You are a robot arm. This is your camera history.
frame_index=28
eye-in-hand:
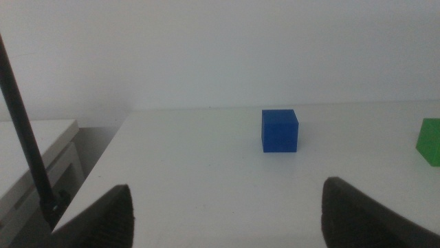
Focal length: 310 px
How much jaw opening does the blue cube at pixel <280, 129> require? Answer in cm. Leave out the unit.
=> 5.3
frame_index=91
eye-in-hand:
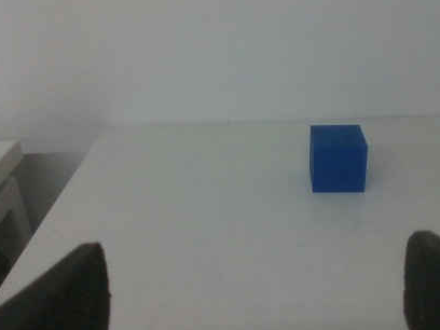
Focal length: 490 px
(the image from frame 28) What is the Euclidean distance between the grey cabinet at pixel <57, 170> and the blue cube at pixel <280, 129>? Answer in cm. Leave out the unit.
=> 41.6
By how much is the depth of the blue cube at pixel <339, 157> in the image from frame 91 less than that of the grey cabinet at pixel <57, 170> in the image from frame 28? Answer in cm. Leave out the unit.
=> 11.7
